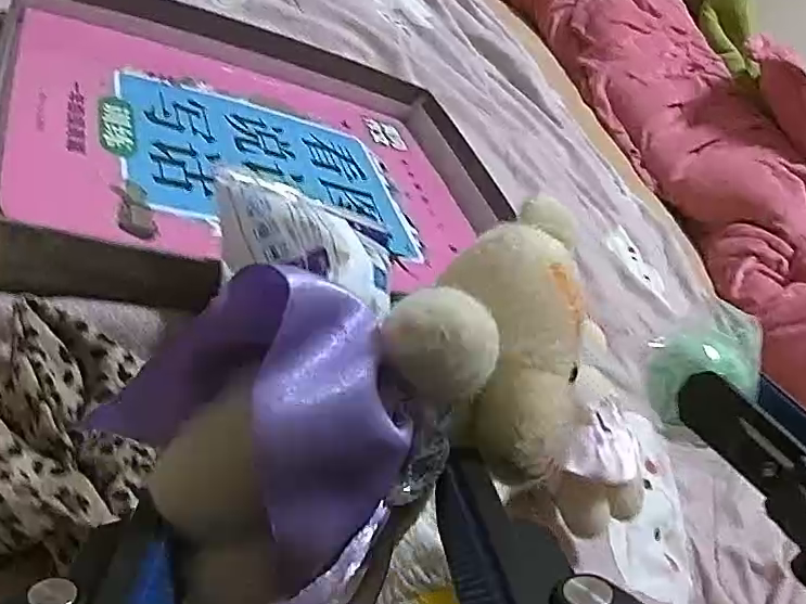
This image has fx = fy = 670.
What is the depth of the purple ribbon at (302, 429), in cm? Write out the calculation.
Physical size ≈ 3.9 cm
Opposite edges: (184, 330), (384, 498)
Size in the image = √((384 - 184)² + (498 - 330)²) = 261 px
Depth = focal length · physical size / size in the image = 670 · 3.9 / 261 = 10.0 cm
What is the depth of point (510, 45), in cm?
75.8
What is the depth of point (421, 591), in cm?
22.3
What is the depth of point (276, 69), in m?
0.432
